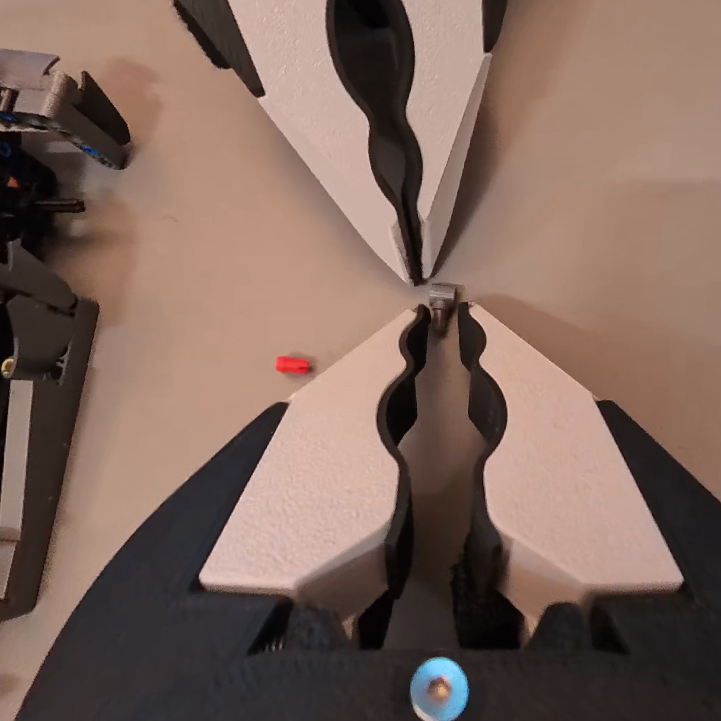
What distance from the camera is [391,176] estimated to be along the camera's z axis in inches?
6.71

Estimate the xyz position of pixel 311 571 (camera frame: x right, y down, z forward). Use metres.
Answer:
(-0.006, 0.028, 0.067)

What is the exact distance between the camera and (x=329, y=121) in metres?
0.123

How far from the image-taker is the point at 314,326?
166 mm

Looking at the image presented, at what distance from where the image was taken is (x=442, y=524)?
0.142 metres

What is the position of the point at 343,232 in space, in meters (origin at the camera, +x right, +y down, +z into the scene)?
(-0.004, -0.045, 0.170)

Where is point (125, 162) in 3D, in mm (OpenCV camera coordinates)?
(-85, -75, 200)

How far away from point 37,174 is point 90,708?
0.626 feet

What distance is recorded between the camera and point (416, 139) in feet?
0.412

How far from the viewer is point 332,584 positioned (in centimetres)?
6.7

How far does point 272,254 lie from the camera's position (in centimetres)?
17.5

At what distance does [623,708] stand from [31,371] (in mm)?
185

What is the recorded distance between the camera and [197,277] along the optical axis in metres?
0.181

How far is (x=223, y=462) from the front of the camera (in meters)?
0.087
